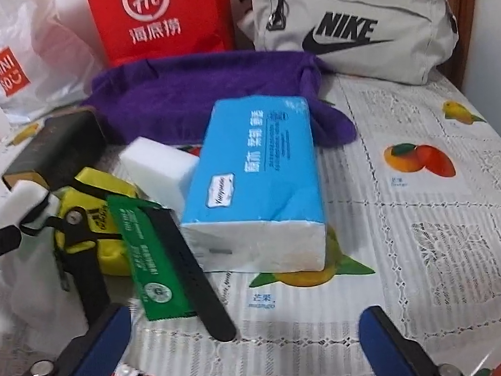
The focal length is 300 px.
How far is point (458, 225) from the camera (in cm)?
21.3
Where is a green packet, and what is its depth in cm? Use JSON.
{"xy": [161, 292], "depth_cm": 18.1}
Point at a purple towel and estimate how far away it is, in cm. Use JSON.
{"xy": [164, 101], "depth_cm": 40.1}
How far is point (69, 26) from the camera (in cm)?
47.4
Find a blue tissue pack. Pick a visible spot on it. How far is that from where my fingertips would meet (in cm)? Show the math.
Where the fingertips would meet: at (246, 307), depth ≈ 12.9 cm
Blue tissue pack: at (255, 208), depth ≈ 17.5 cm
Ahead = object depth - fingertip depth = 17.5 - 12.9 = 4.6 cm
Right of the fingertips ≈ 0.6 cm
Down from the fingertips ≈ -4.6 cm
Straight-line distance = √(ahead² + right² + down²) = √(4.6² + 0.6² + (-4.6)²) = 6.5 cm
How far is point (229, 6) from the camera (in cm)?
44.8
